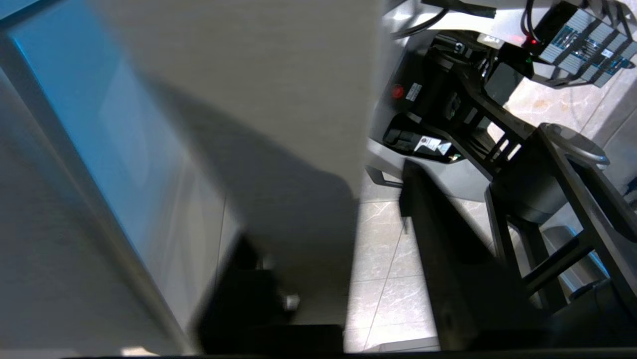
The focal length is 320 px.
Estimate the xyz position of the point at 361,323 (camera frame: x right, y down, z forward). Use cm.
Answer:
(24.0, 83.8, 187.7)

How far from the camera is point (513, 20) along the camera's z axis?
604mm

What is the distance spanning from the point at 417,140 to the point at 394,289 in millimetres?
1117

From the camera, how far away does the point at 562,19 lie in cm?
57.8

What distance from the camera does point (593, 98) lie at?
1013mm

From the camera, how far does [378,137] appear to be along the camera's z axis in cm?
76.8

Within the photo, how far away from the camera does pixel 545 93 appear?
96.4cm

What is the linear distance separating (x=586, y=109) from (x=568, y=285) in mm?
938

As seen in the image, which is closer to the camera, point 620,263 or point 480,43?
point 620,263

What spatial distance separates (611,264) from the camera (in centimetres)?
31.8

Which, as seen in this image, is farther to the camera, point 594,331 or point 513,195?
point 513,195

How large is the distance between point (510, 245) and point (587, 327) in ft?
0.63

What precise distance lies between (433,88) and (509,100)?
41.3 centimetres

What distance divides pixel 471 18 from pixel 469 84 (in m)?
0.14

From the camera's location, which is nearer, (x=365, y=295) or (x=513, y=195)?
(x=513, y=195)

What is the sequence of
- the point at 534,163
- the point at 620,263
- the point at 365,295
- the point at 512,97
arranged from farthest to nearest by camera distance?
the point at 365,295, the point at 512,97, the point at 534,163, the point at 620,263

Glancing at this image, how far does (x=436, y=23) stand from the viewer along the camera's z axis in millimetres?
589

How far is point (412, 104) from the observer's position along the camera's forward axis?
28.43 inches

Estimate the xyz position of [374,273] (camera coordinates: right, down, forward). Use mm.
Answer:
(266, 457, 1569)

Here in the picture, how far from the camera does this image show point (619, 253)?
0.33 meters

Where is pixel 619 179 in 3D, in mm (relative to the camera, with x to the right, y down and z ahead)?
(1212, -3, 1280)

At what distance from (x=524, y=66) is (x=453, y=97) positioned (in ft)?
0.56

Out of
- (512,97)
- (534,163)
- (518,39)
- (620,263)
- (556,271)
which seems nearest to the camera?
(620,263)
